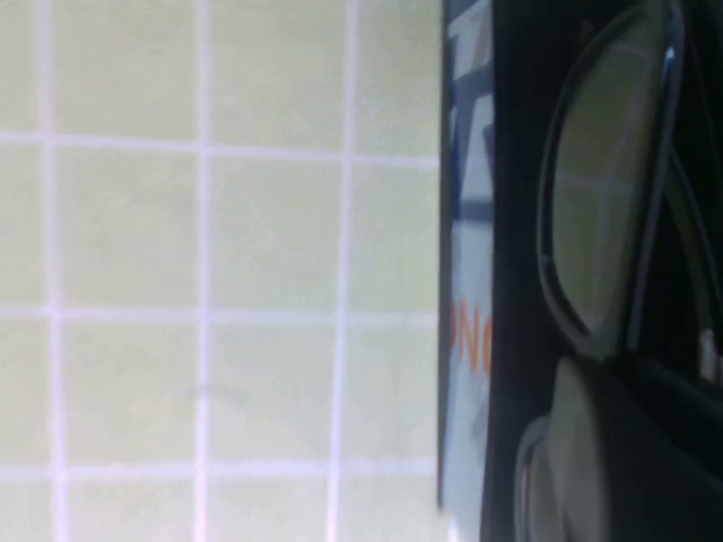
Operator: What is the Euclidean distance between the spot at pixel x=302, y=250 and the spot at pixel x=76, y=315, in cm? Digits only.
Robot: 6.6
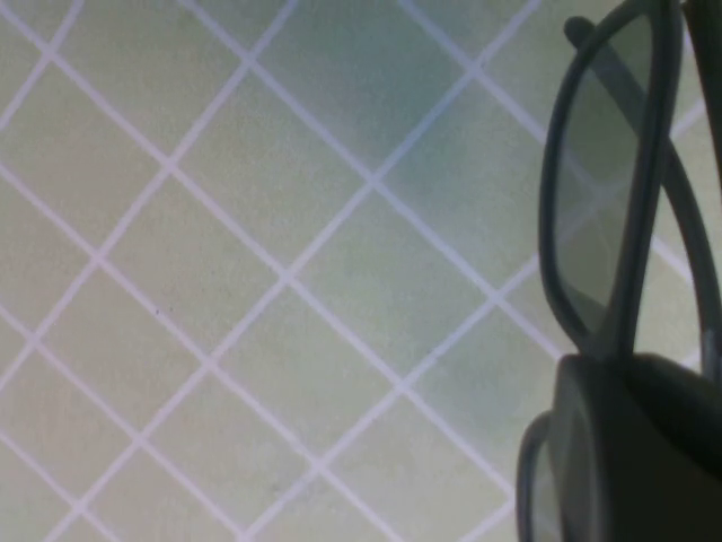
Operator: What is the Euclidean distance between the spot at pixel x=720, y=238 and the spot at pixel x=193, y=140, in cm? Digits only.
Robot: 14.8
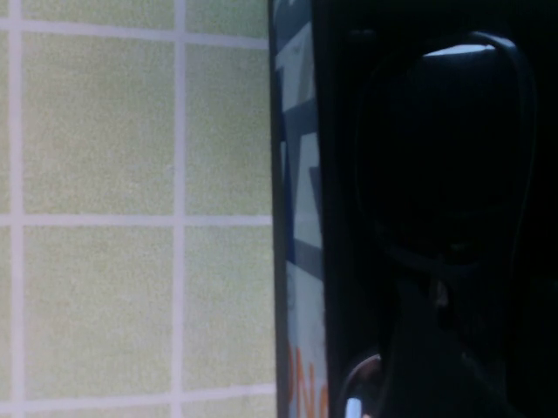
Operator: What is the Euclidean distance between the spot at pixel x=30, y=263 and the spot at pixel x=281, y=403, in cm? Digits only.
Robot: 7.6
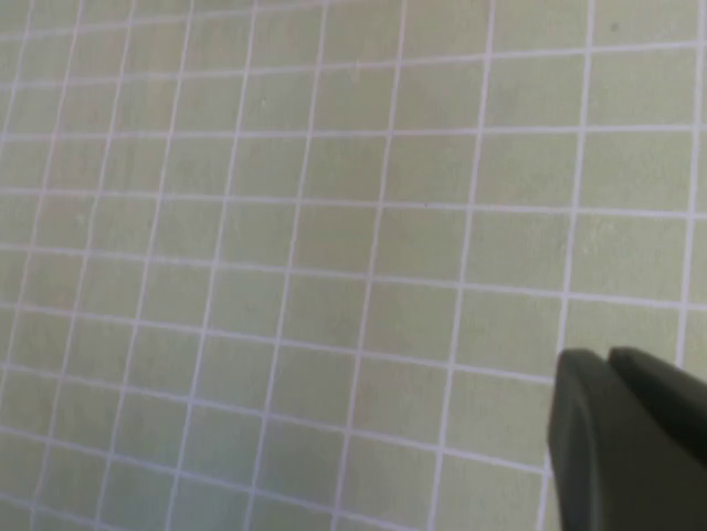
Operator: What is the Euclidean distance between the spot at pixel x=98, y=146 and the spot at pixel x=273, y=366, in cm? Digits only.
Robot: 19.1
